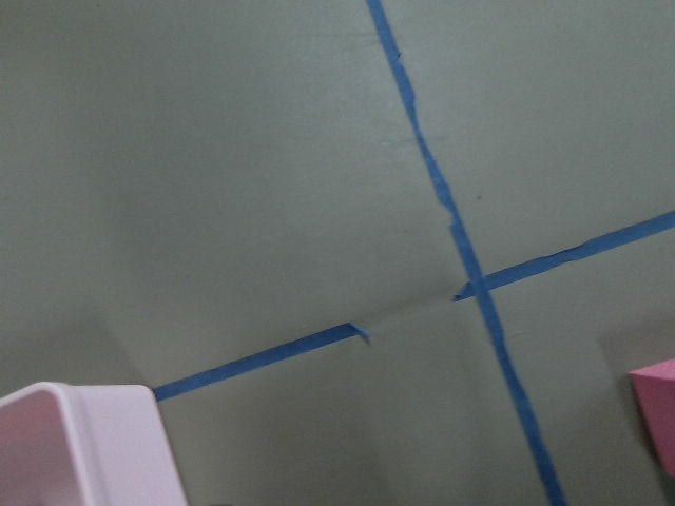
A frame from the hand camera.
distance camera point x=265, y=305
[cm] 35.0 cm
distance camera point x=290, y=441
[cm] 33.2 cm
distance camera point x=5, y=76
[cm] 41.2 cm
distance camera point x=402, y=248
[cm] 34.2 cm
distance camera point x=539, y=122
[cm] 34.3 cm
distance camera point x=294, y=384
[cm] 33.8 cm
